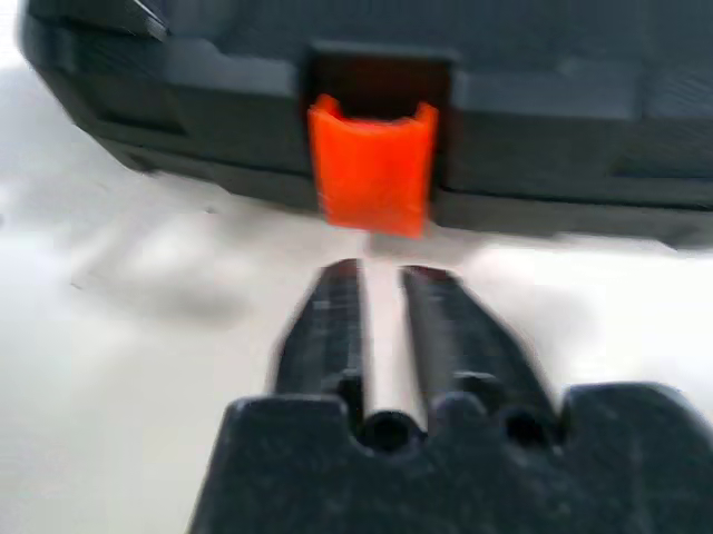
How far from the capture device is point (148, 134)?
13.7 centimetres

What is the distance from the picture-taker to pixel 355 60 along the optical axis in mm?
99

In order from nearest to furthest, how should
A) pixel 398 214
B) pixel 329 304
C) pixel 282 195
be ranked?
pixel 329 304 < pixel 398 214 < pixel 282 195

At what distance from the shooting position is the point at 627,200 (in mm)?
108

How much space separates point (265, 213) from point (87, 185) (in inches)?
2.97

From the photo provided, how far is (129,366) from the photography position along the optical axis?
0.431ft

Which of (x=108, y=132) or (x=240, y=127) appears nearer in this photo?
(x=240, y=127)

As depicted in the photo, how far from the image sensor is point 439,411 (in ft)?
0.200

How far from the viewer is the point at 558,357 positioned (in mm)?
117

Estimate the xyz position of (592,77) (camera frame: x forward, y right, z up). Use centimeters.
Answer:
(9.0, 4.9, 3.9)

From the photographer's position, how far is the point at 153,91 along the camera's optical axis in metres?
0.118

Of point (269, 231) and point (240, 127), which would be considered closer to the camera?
point (240, 127)

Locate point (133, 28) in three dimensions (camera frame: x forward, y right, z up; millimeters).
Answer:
(114, -57, 62)

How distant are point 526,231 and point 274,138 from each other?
7.6 centimetres

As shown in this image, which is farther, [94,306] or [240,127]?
[94,306]

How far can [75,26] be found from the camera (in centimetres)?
12.0

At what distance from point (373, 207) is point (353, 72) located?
3.2cm

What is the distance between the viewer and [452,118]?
0.317 feet

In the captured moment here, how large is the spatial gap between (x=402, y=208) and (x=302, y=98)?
36mm

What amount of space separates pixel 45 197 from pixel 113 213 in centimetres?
3.1

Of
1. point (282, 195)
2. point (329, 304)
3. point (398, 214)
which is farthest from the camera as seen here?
point (282, 195)

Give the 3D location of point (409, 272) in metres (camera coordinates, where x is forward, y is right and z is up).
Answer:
(0.112, 0.015, -0.002)

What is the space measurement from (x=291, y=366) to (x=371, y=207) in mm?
55
